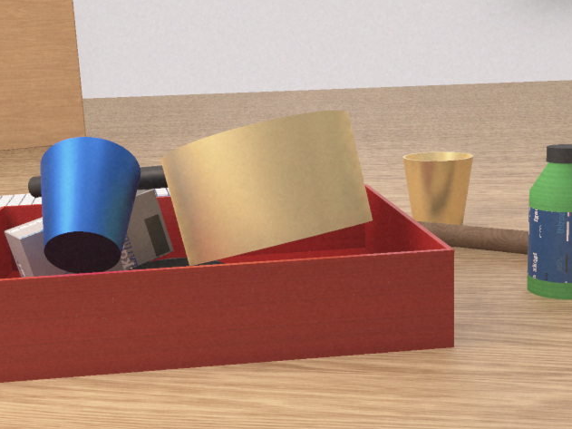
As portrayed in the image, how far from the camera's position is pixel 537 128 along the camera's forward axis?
80.50 inches

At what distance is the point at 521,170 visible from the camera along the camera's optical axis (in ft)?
4.441

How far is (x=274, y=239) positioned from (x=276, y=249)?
26.2 cm

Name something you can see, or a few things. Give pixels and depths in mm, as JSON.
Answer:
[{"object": "pot", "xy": [261, 184], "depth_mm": 571}, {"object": "cup", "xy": [87, 202], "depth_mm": 604}, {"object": "bottle", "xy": [563, 227], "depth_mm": 638}]

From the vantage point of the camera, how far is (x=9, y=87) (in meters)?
2.069

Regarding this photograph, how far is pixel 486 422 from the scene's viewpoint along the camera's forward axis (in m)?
0.442

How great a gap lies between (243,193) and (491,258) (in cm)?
33.7

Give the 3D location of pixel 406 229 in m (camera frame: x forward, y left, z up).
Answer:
(0.655, -0.106, -0.014)

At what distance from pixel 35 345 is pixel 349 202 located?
0.858 feet

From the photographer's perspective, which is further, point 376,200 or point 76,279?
point 376,200

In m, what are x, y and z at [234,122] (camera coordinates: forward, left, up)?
(2.692, 0.188, 0.333)

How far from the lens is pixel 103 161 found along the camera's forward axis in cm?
62.8

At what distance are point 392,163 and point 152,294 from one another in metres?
1.040

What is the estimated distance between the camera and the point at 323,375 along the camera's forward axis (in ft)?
1.693

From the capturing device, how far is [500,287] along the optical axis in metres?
0.689

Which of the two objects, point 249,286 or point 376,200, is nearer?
point 249,286

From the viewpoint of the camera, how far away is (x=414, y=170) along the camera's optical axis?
89.9 cm

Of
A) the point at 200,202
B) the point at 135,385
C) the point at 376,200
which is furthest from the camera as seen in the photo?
the point at 376,200
